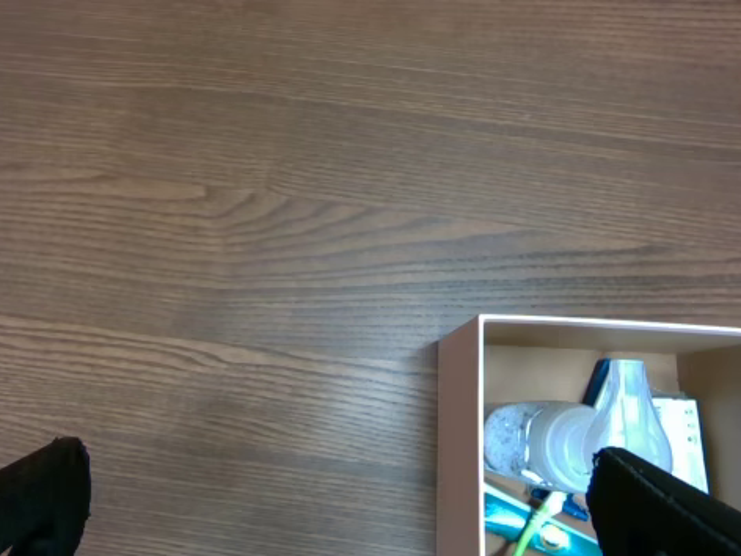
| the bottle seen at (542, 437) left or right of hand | Right. |
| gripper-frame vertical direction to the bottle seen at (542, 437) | Down. |
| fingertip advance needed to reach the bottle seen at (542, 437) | 124 mm. |
